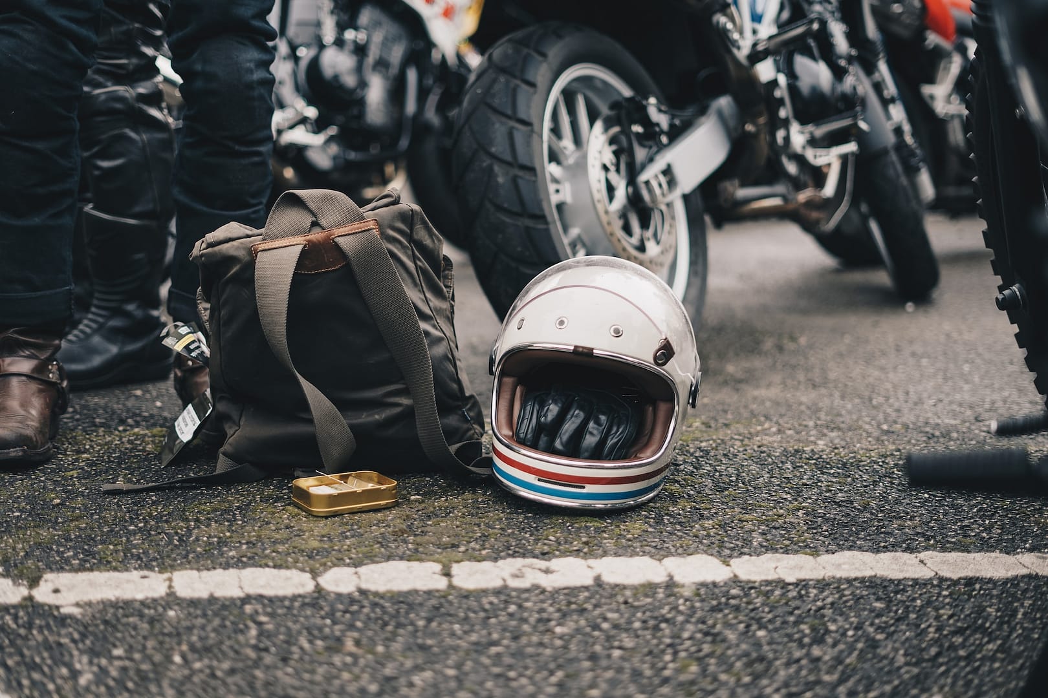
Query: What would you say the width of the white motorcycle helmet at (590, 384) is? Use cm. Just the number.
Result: 23.9
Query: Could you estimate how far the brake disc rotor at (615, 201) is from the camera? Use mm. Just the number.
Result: 2180
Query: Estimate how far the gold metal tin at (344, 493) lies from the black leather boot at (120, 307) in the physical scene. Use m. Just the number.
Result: 0.753
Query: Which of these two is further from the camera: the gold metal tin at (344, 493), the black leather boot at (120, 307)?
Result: black leather boot
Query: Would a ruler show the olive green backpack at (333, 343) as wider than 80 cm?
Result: No.
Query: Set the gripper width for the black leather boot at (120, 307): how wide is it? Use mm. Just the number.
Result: 103
